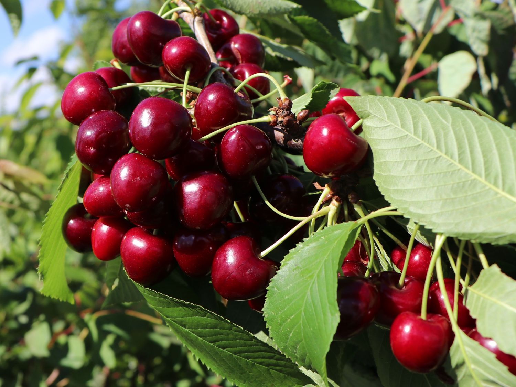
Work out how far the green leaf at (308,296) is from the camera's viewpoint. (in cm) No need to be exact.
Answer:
24
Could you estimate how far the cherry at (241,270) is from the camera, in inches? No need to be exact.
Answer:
10
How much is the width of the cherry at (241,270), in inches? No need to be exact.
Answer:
1
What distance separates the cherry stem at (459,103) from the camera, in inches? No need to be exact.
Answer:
10
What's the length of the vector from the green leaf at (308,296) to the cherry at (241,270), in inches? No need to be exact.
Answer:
1
